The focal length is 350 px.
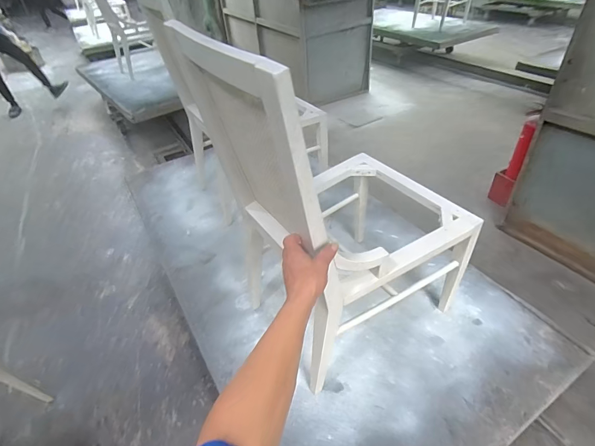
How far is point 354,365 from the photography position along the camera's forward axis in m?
1.092

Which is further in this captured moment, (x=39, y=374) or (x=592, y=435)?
(x=39, y=374)

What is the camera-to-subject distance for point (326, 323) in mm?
821

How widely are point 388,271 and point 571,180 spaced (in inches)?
57.16

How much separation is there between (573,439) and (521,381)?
530mm

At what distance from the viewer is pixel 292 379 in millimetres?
464

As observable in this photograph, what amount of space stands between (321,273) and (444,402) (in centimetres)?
71.6

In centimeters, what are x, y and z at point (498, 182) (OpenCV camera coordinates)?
(128.8, -25.8, 223.5)

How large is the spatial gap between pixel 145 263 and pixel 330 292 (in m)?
1.685

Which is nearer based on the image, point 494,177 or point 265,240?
point 265,240

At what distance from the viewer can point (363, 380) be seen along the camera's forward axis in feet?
3.474

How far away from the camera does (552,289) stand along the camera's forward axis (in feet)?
5.866

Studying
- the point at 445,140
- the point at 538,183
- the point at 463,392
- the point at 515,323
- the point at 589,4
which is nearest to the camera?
the point at 463,392

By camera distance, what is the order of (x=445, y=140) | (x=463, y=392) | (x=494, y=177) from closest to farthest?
(x=463, y=392), (x=494, y=177), (x=445, y=140)

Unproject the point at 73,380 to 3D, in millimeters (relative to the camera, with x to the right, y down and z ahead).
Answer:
(-995, 697, 1545)

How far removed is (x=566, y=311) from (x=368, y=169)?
1.360 meters

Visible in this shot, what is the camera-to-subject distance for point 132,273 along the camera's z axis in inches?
80.98

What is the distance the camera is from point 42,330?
5.735 ft

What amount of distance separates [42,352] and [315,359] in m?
1.482

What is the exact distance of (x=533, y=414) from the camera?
0.970 meters

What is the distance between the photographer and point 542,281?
1.825m

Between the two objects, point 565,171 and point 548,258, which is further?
point 548,258

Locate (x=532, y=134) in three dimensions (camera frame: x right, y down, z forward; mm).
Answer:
(1194, -451, 1767)
